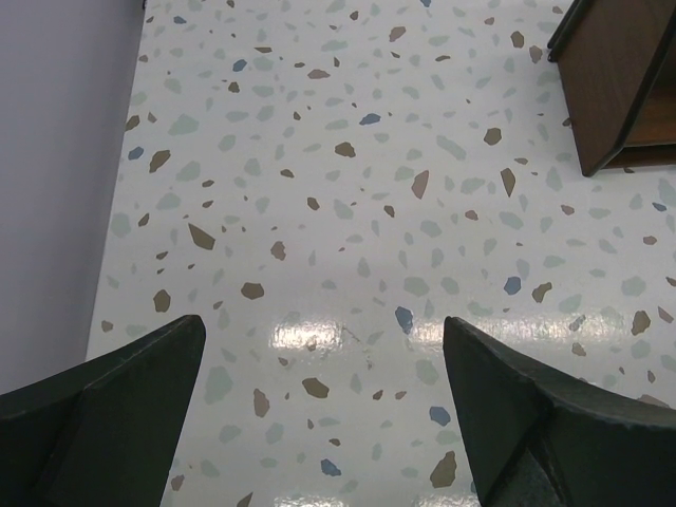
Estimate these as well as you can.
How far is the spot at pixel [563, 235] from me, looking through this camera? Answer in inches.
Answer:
Approximately 13.0 in.
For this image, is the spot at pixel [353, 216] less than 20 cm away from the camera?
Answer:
No.
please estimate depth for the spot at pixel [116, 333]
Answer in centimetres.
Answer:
Approximately 33.2 cm.
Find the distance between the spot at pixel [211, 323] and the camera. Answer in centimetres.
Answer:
Approximately 32.9 cm.
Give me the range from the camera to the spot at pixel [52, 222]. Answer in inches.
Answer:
Approximately 13.4 in.
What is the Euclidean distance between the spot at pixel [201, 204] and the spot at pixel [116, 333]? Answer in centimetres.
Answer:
Approximately 12.7 cm.
